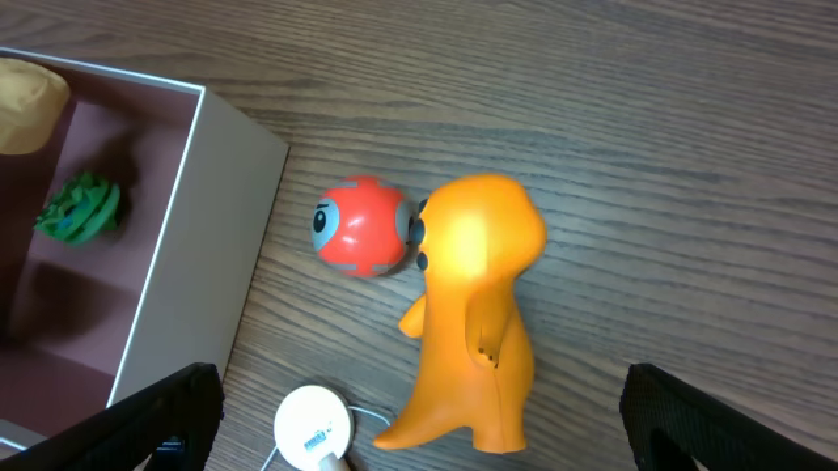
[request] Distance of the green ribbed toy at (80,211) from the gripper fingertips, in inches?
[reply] 11.3 in
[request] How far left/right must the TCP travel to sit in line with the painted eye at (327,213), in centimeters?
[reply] 4.8 cm left
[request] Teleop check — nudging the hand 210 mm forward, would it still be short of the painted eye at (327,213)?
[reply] no
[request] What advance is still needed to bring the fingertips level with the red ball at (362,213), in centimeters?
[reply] 13.7 cm
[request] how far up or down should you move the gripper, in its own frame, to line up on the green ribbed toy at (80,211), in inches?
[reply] 1.2 in down
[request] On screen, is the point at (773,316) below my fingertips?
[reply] no
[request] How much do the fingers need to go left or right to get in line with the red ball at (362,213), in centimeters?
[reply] 2.9 cm left
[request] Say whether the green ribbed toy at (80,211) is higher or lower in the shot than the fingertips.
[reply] higher
